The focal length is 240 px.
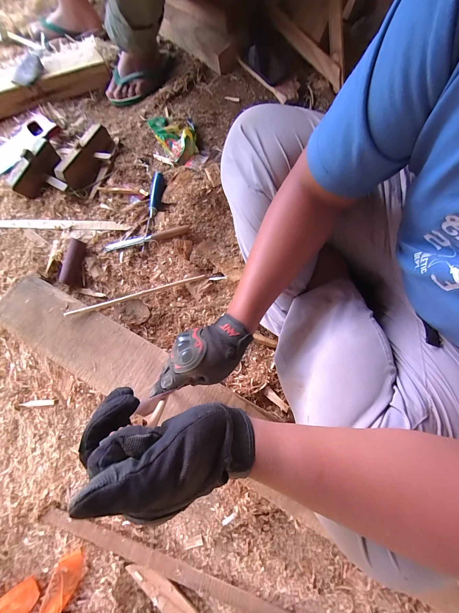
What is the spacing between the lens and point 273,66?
0.87 meters

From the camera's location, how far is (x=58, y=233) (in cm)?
59.5

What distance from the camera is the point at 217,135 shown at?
2.243 feet

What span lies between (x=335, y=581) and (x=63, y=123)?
4.125 ft

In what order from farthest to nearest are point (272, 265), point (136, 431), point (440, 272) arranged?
point (272, 265) → point (440, 272) → point (136, 431)

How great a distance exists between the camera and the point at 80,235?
1.915ft

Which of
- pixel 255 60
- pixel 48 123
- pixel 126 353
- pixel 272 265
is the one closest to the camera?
pixel 272 265

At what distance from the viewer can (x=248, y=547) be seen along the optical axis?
43.6 cm

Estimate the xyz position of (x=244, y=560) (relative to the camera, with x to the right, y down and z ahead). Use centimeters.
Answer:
(2.7, 45.3, 42.8)

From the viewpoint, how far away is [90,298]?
0.56 metres

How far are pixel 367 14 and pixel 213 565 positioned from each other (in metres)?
1.46

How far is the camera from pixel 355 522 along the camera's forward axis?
20.6 cm

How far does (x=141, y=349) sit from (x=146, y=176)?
0.47m

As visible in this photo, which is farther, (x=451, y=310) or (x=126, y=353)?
(x=126, y=353)

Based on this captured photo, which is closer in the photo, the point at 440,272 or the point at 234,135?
the point at 440,272

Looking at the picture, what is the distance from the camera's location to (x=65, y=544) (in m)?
0.44

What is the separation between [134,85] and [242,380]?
36.61 inches

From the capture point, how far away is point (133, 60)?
70.2cm

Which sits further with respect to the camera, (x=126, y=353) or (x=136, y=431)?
(x=126, y=353)

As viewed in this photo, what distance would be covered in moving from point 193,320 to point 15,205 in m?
0.56

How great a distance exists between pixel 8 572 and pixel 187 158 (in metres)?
0.96

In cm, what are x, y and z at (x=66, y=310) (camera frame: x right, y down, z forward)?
(-33.5, 0.9, 49.4)

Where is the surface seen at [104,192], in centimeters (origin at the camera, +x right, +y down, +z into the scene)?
(-32.3, -29.4, 61.9)
